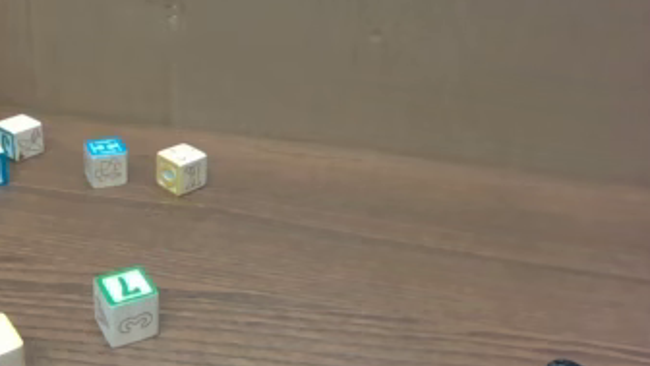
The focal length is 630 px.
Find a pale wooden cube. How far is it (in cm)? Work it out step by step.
Location: (180, 161)
Edges: (181, 144), (181, 194)
Apparent size = 194 - 144 = 50 px
Physical size: about 4.2 cm
Depth = focal length * physical size / apparent size = 630 * 4.2 / 50 = 52.9 cm
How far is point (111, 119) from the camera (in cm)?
66.0
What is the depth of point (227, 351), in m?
0.361
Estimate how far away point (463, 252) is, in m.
0.469
